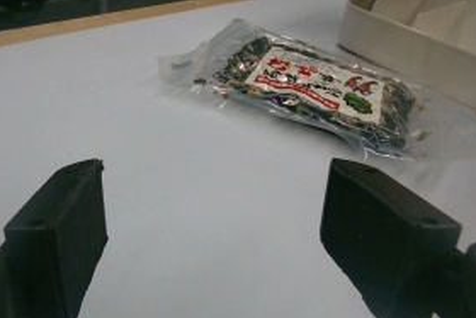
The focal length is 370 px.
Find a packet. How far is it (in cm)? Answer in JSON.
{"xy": [254, 67], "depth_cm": 35.4}
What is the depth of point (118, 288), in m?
0.189
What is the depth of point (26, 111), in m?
0.283
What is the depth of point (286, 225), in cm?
23.7
